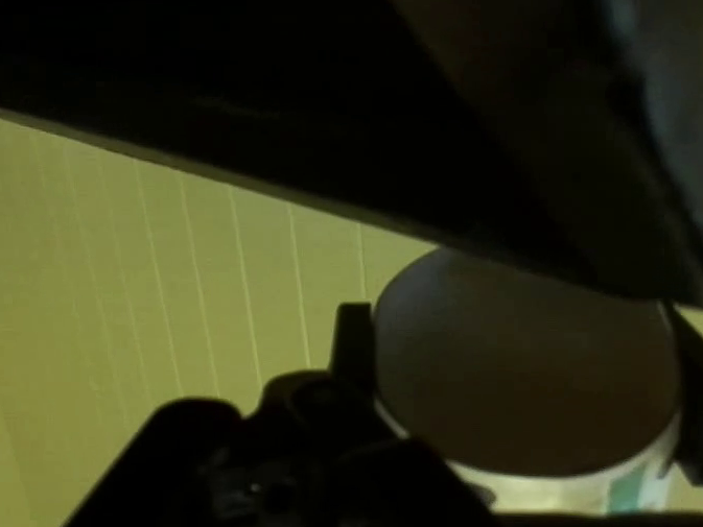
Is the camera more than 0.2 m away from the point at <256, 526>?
nope
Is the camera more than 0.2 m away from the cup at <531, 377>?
nope
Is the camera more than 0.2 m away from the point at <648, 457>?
nope
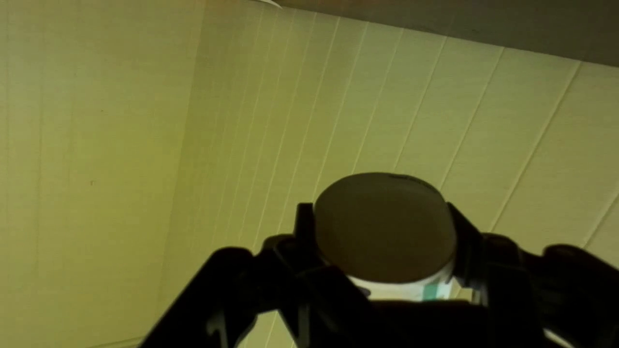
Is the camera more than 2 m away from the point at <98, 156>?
nope
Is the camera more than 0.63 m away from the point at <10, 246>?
yep
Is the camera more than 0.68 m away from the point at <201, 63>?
yep
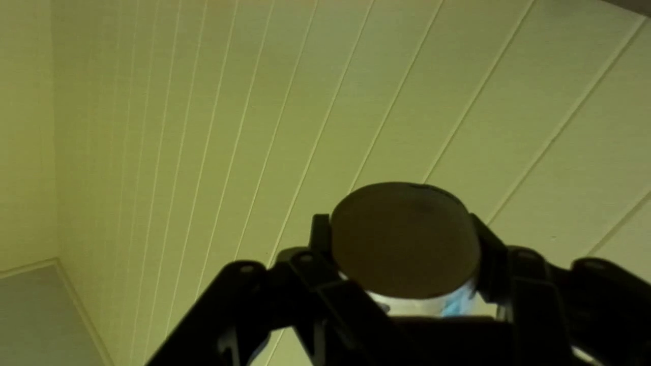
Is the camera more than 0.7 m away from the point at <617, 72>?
nope
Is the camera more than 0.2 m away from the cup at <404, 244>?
nope
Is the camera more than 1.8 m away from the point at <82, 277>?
nope
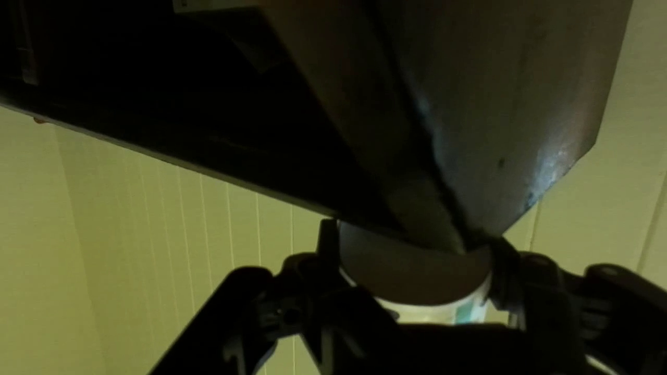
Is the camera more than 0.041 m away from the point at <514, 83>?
yep
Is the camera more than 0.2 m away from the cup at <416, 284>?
nope
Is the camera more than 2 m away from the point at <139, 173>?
nope
